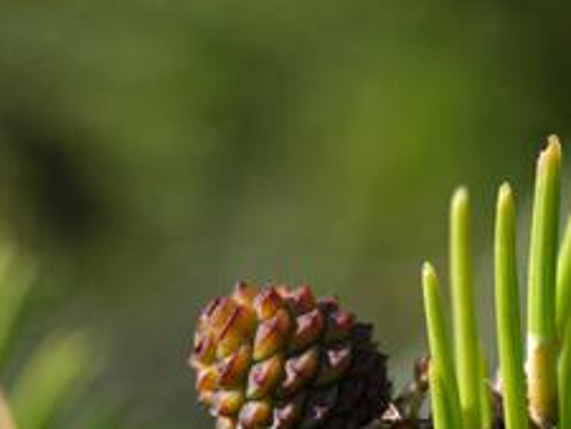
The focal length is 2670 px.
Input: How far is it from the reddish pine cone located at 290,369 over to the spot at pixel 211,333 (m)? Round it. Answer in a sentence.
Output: In the real scene, the reddish pine cone located at 290,369 and the spot at pixel 211,333 are separated by 0.01 metres, point to point.
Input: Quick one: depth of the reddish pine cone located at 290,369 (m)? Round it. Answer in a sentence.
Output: Measured from the camera, the reddish pine cone located at 290,369 is 0.27 metres away.
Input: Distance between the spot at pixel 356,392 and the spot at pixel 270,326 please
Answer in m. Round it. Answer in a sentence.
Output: A straight line from the spot at pixel 356,392 to the spot at pixel 270,326 would be 0.01 metres long.
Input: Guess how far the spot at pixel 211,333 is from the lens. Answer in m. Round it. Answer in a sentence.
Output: The range from the camera to the spot at pixel 211,333 is 0.27 metres.
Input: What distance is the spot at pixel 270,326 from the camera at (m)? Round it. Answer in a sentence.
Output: The camera sees the spot at pixel 270,326 at a depth of 0.27 metres.
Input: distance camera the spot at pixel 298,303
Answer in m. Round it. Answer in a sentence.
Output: The photo places the spot at pixel 298,303 at a depth of 0.28 metres.
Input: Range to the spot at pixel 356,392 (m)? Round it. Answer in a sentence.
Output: The camera is separated from the spot at pixel 356,392 by 0.28 metres.
